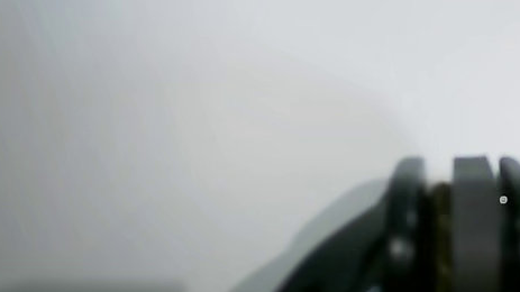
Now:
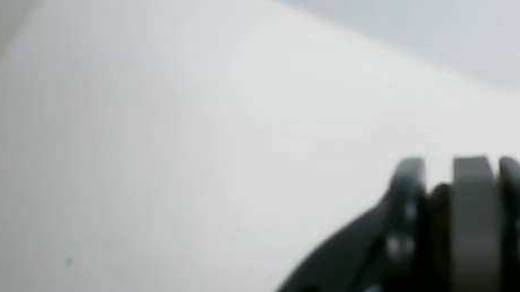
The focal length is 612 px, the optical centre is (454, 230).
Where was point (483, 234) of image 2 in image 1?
on the gripper
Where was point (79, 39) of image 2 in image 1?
out of view
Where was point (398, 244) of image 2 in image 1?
on the gripper
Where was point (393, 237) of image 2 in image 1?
on the gripper
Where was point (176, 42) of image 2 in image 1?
out of view
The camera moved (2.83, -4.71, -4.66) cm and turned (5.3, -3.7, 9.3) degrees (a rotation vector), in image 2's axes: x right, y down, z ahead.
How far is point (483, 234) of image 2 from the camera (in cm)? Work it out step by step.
Same point in image 1: it moves with the camera, so can't triangulate
Estimated depth ~ 9.9 cm
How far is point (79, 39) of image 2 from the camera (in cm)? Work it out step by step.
Same point in image 1: out of view, so can't triangulate
Estimated depth ~ 19.9 cm
